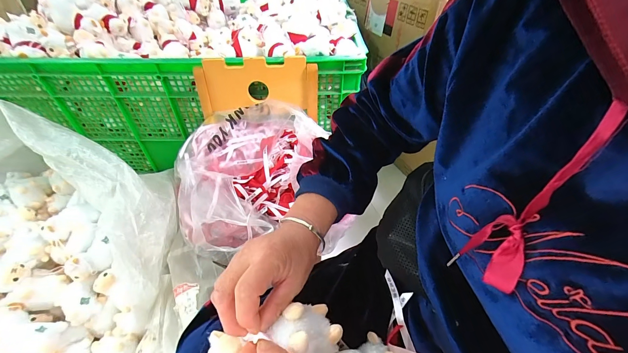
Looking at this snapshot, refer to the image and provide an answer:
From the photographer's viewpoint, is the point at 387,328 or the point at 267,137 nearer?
the point at 387,328

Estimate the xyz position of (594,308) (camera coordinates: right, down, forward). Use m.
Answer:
(0.174, 0.082, 0.174)

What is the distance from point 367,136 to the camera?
1.239 feet

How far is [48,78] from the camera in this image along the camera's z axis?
2.193 feet

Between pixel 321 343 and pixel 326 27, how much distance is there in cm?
75.1

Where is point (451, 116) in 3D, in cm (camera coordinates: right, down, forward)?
(13.7, -6.0, 27.7)

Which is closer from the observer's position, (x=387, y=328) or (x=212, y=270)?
(x=387, y=328)

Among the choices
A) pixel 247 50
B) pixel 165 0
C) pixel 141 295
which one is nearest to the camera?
pixel 141 295

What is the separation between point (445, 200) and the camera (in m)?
0.294

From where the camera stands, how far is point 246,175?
66.8cm

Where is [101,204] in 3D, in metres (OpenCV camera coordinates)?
(-0.452, 0.059, 0.595)

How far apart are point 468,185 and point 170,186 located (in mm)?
639

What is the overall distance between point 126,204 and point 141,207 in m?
0.028

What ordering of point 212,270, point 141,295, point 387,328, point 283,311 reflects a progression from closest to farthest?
point 283,311, point 387,328, point 141,295, point 212,270

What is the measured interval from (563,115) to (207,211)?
608mm

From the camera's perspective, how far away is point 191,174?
0.644m

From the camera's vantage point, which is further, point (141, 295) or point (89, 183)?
point (89, 183)

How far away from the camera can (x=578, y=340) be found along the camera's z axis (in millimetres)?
179

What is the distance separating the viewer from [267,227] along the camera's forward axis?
1.974 feet

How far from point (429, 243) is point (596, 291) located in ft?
0.483

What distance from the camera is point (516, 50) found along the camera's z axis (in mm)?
226

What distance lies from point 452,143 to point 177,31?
37.44 inches

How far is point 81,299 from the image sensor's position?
0.581m
